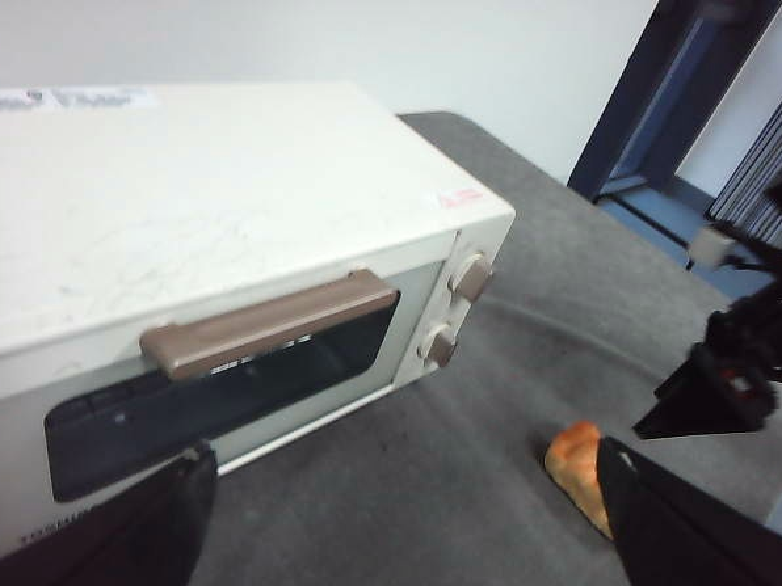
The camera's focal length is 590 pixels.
**Question:** Which half of the photo could you skip when looking for the handle, left or right?
(a) right
(b) left
**Answer:** (a)

**Question:** Would a gripper entering from the right border of the photo reach the handle sooner than one entering from the left border?
(a) no
(b) yes
**Answer:** (a)

